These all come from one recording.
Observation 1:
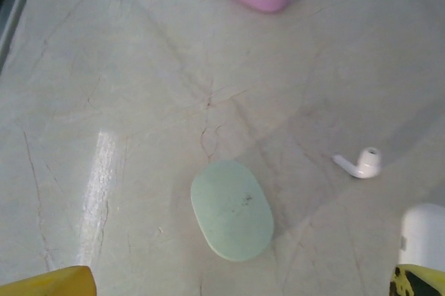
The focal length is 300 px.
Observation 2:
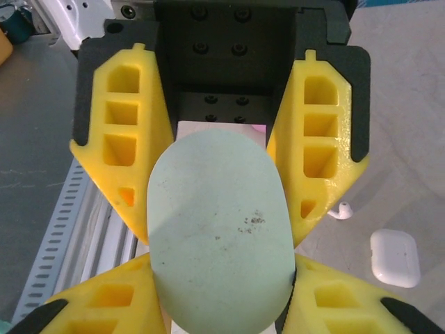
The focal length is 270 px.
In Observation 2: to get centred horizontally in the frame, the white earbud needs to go left.
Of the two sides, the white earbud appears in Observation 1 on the right.
